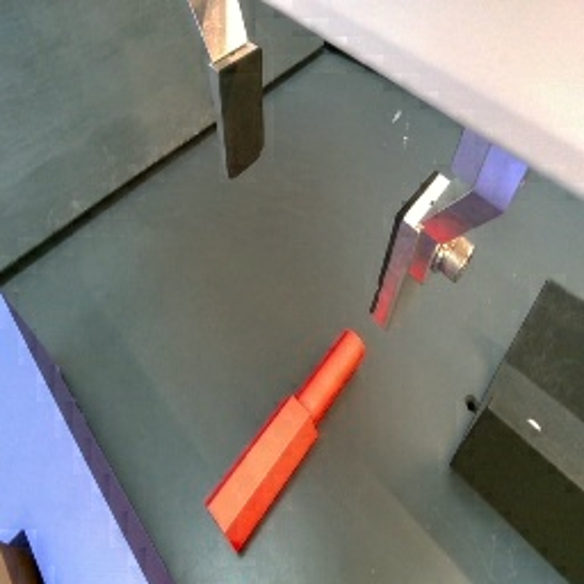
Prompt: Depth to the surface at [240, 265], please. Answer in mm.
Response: 249 millimetres from the camera.

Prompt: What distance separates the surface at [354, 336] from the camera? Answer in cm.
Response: About 19.6 centimetres from the camera.

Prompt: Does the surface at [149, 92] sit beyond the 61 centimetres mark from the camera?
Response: no

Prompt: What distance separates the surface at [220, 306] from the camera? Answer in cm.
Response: Its depth is about 23.2 centimetres.

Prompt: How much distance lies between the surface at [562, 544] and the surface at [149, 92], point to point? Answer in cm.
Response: Approximately 34.0 centimetres.

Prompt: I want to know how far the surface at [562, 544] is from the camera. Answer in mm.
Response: 145 millimetres from the camera.

